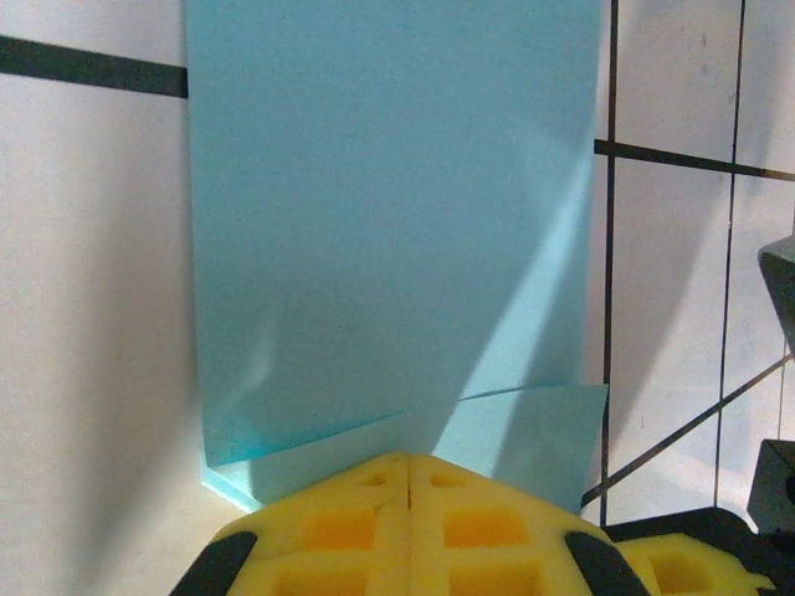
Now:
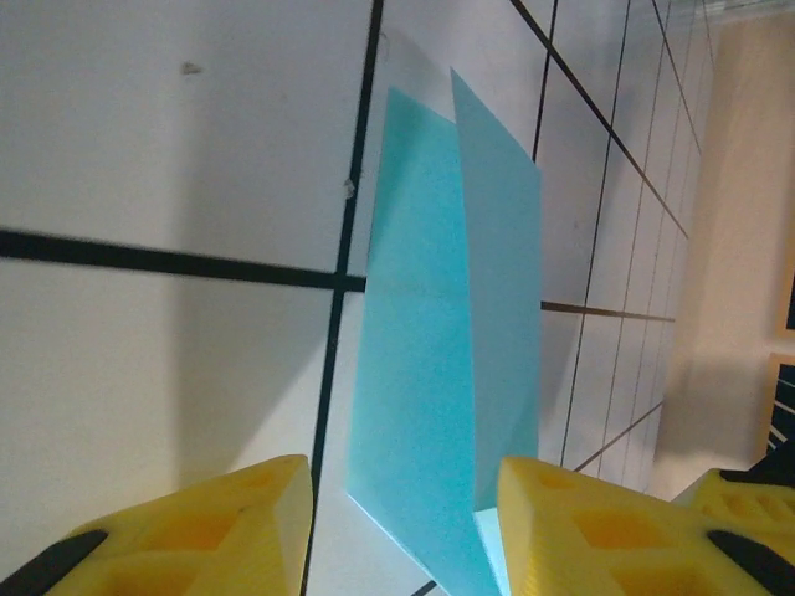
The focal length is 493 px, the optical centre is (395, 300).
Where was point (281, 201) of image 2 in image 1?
out of view
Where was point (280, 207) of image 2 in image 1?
out of view
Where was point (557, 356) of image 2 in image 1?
[696, 231]
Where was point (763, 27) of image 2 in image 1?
out of view
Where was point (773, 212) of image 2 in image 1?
out of view
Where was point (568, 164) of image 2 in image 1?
out of view
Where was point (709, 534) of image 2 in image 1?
on the gripper
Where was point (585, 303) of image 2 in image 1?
[734, 158]
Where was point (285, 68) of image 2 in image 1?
out of view
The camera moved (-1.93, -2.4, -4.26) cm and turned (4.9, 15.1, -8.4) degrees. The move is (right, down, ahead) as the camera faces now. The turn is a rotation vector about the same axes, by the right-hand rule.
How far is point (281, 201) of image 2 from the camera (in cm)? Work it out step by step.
In image 1: out of view, so can't triangulate
Depth by eye ≈ 9.6 cm
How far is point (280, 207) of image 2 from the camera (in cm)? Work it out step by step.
In image 1: out of view, so can't triangulate
Depth by eye ≈ 9.6 cm
